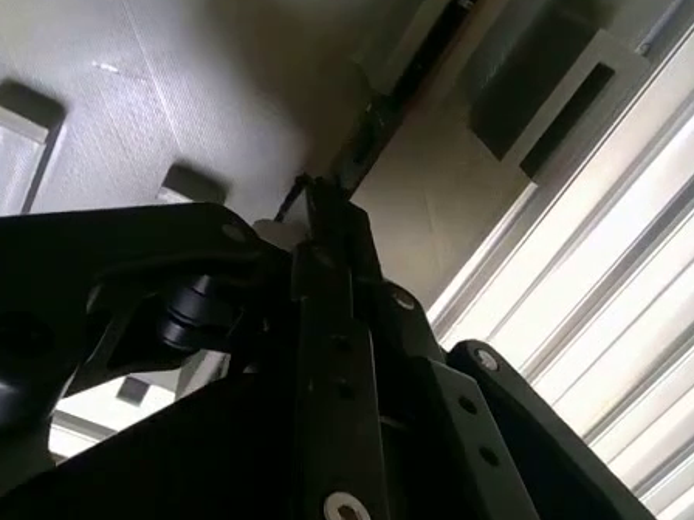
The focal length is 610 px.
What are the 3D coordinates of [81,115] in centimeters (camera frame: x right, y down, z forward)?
(-6.8, -3.7, 15.2)

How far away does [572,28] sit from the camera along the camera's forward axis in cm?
14.6

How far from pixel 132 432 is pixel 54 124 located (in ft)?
0.350

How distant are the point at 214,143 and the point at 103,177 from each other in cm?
3.2

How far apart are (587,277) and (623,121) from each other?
5.1cm

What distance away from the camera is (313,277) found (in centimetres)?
10.8

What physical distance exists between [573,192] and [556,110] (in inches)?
1.92

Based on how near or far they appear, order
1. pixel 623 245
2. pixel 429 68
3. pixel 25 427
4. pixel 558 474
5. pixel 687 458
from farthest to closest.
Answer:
pixel 687 458
pixel 623 245
pixel 429 68
pixel 558 474
pixel 25 427

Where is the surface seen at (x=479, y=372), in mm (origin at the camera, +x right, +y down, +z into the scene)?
(23, 20, 110)

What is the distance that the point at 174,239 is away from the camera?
95mm

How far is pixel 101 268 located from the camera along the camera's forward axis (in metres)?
0.082

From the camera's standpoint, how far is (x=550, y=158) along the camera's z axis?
14.8cm

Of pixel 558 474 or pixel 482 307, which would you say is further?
pixel 482 307

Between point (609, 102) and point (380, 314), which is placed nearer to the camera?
point (380, 314)

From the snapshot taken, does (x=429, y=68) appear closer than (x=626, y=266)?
Yes

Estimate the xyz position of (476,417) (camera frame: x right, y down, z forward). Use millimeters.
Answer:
(19, 23, 91)

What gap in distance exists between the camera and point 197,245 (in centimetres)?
9.7

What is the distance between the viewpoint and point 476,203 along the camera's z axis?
0.176m

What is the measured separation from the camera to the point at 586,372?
0.222 meters

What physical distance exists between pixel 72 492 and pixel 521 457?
7.0 centimetres

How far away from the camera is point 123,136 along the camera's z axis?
15.6cm

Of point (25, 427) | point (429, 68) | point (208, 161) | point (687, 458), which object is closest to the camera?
point (25, 427)
